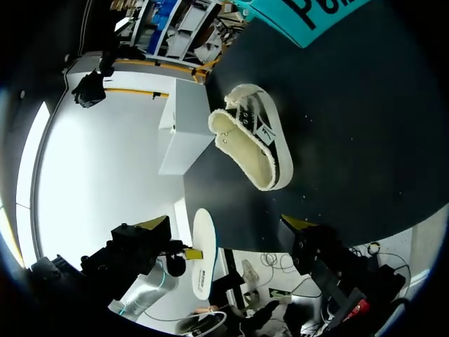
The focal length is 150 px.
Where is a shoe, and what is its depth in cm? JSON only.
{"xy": [247, 128], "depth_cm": 23.5}
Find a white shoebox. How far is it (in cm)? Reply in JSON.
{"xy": [184, 136], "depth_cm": 45.7}
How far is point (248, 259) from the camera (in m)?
1.379
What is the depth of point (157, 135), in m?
1.638
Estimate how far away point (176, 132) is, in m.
0.427
